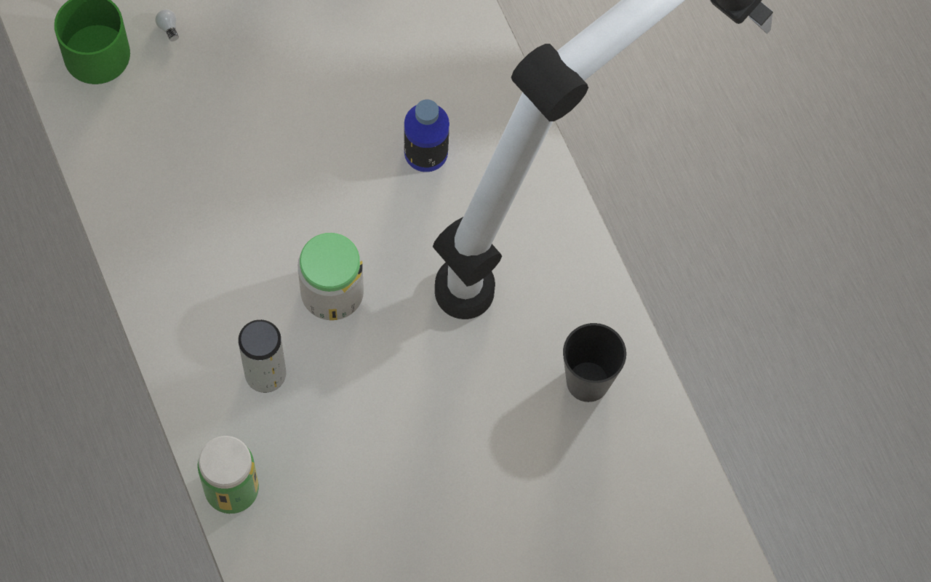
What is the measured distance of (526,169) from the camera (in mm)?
2664

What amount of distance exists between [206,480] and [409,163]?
53.9 centimetres

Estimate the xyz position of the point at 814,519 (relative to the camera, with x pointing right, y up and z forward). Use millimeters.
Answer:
(585, -382, 3816)

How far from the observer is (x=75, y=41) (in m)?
3.082

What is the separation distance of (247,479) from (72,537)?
109.4 cm

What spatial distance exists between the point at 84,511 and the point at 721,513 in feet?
4.353

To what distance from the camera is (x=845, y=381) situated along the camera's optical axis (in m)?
3.905

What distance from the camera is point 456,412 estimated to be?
291.1 centimetres

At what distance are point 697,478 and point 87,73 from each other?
3.169 ft

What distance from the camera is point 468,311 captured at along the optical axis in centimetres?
292.7

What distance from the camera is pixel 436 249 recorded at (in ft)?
9.297

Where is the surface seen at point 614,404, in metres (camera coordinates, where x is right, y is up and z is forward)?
(0.191, -0.145, 2.920)

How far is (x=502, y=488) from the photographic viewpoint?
9.435ft

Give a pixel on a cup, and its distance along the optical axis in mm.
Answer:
[593,360], 2928 mm

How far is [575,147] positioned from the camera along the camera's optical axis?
4.051 meters

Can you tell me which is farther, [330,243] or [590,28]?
[330,243]

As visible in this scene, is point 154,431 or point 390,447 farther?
point 154,431

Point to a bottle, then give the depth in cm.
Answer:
[426, 136], 293.9 cm
